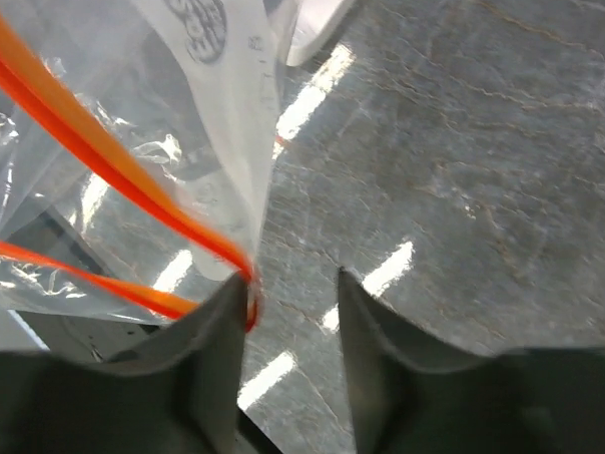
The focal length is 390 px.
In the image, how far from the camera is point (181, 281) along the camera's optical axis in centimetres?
32.0

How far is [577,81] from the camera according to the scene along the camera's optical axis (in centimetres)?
20.1

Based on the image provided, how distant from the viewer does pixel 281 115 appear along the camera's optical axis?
0.843 ft

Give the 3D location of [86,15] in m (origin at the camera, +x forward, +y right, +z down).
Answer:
(0.282, -0.158, -0.155)

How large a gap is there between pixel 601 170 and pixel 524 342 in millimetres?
109

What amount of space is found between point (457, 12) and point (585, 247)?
14.8 centimetres

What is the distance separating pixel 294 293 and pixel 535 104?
19.0 cm

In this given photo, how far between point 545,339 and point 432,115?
0.497 feet

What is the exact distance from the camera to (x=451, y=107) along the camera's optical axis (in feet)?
0.733

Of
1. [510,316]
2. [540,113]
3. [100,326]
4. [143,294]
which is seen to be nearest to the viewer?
[540,113]

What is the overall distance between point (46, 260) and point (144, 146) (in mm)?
171

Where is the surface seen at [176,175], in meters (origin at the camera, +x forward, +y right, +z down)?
(0.290, -0.094, -0.038)

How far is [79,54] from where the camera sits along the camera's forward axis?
0.293m

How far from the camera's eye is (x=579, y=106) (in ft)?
0.668

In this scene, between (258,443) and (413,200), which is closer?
(413,200)

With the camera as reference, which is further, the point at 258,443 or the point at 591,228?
the point at 258,443

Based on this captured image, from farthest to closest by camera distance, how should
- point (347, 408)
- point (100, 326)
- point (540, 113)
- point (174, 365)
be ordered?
1. point (100, 326)
2. point (347, 408)
3. point (540, 113)
4. point (174, 365)

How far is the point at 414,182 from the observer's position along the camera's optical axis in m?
0.240

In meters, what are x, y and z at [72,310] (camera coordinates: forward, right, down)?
(0.369, -0.220, 0.080)

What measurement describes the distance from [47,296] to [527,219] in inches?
16.13

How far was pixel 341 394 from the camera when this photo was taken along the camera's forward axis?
0.971ft

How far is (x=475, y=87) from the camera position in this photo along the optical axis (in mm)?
217

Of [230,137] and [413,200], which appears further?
[230,137]
